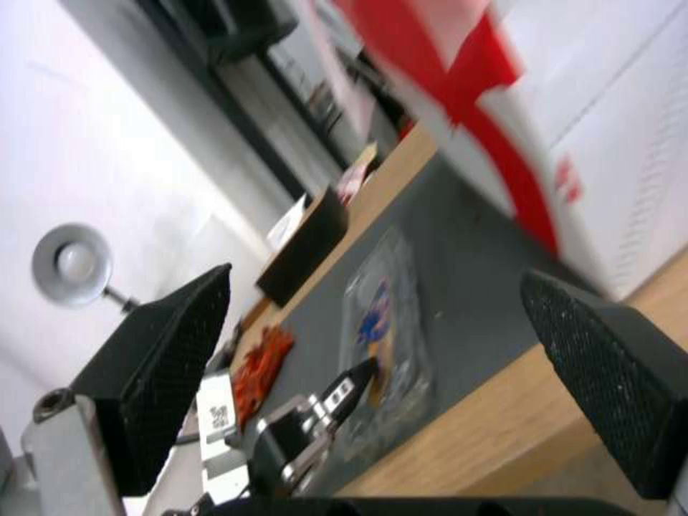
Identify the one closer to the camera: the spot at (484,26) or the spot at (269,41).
The nearer one is the spot at (484,26).
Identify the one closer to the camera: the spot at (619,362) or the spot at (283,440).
The nearer one is the spot at (619,362).
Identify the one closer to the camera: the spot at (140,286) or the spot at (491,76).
The nearer one is the spot at (491,76).
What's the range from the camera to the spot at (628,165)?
Roughly 18.7 cm.
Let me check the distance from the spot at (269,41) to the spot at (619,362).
Around 136.7 cm.
